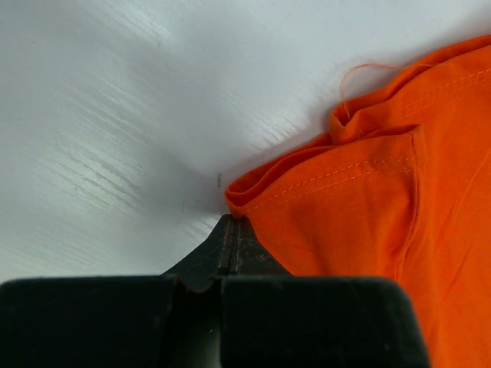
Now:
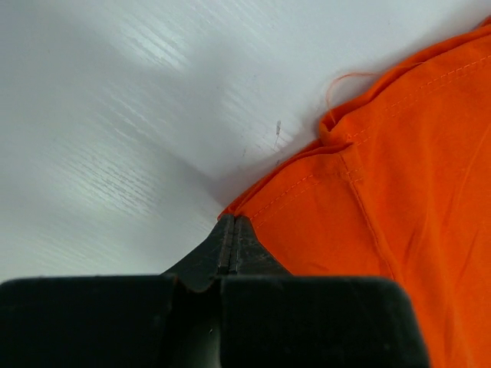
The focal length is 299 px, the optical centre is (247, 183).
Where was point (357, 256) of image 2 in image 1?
hidden
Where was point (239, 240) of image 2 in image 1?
on the gripper
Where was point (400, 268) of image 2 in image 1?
hidden
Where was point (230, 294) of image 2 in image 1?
on the gripper
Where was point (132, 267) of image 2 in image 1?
hidden
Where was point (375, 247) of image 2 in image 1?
hidden
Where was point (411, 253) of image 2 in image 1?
hidden
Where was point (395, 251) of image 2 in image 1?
hidden
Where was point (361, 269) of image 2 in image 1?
hidden
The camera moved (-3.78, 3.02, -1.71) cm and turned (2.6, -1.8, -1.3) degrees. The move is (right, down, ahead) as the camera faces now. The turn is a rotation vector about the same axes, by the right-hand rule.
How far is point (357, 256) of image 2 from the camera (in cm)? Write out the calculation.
Same point in image 1: hidden, so can't triangulate
Depth ≈ 17.5 cm
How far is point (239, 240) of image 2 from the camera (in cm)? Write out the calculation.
Same point in image 1: it moves with the camera, so can't triangulate
Depth ≈ 10.6 cm
